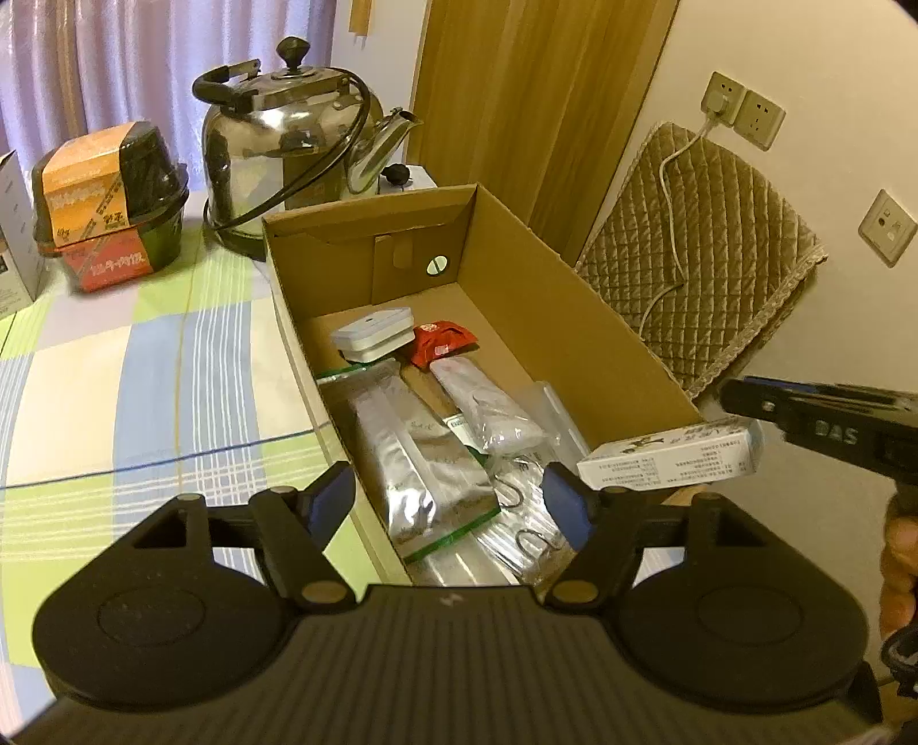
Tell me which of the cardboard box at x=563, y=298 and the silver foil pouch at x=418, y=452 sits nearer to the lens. For the cardboard box at x=563, y=298 versus the silver foil pouch at x=418, y=452, closer to the camera is the silver foil pouch.
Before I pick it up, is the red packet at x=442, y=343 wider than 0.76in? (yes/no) yes
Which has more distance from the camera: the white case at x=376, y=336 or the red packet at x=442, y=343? Between the red packet at x=442, y=343 and the white case at x=376, y=336, the object deeper in the scene is the red packet.
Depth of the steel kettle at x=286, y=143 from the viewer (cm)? Along the camera's viewing axis, the steel kettle at x=286, y=143 is 37.3cm out.
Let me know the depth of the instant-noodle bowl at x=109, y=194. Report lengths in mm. In this image, the depth of the instant-noodle bowl at x=109, y=194 is roughly 300mm.
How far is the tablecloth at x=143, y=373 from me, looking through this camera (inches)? The depth of the tablecloth at x=143, y=373 is 13.2in.
